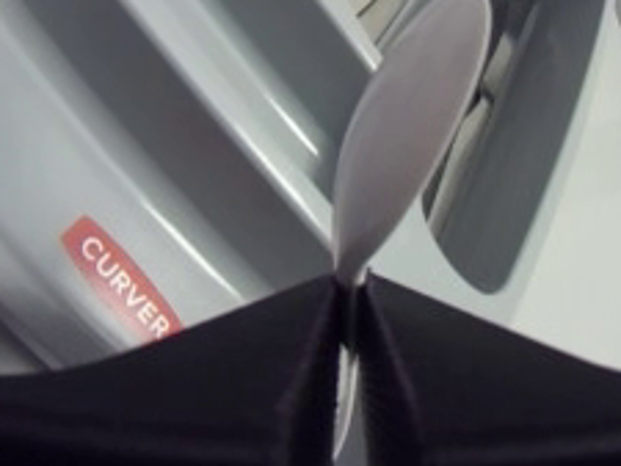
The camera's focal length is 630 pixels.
depth to the grey drawer organizer at (26, 73) (mm) = 151
dist the grey drawer organizer at (26, 73) to the surface at (133, 106) (mm) = 31
the surface at (12, 268)–the surface at (547, 164) distance (mm) = 206
